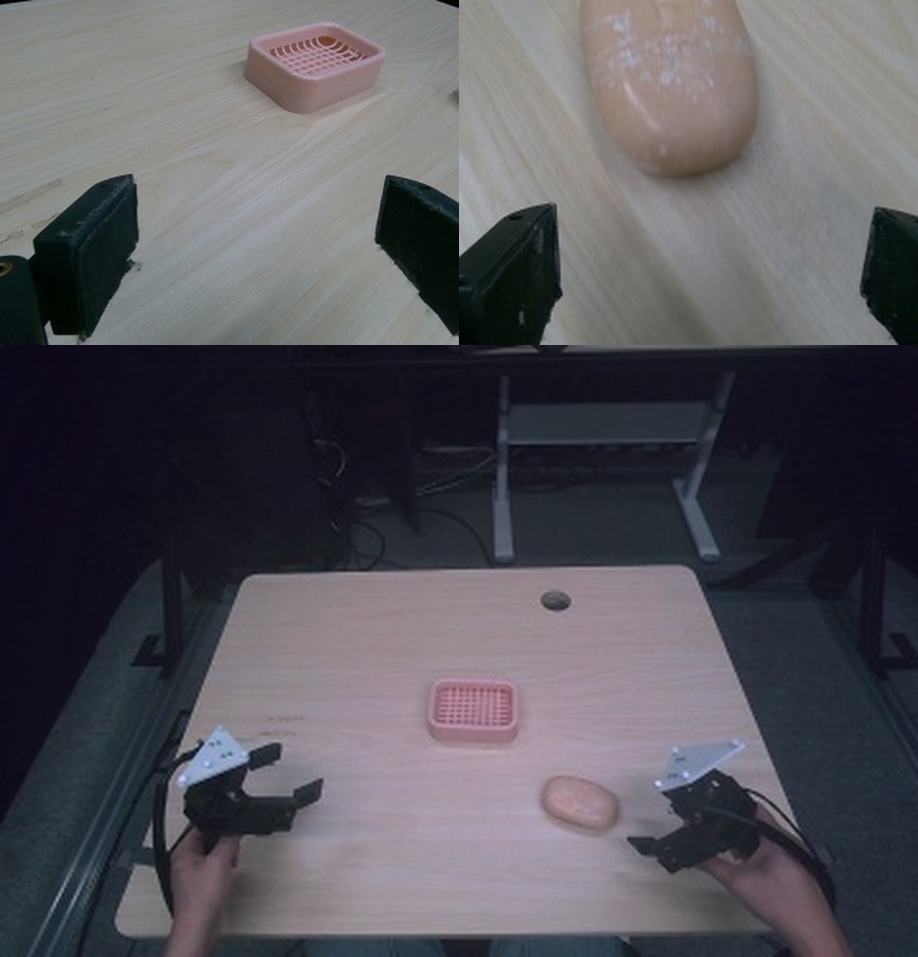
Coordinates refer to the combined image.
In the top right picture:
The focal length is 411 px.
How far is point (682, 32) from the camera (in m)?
0.134
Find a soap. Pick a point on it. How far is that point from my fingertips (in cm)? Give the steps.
Where the fingertips would meet: at (703, 219), depth ≈ 11.2 cm
Soap: at (670, 63), depth ≈ 13.1 cm
Forward = object depth - fingertip depth = 13.1 - 11.2 = 1.9 cm
Right of the fingertips ≈ -0.9 cm
Down from the fingertips ≈ -4.9 cm
Total distance = sqrt(forward^2 + right^2 + down^2) = sqrt(1.9^2 + (-0.9)^2 + (-4.9)^2) = 5.3 cm
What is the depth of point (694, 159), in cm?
13.2
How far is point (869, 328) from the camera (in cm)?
13.5
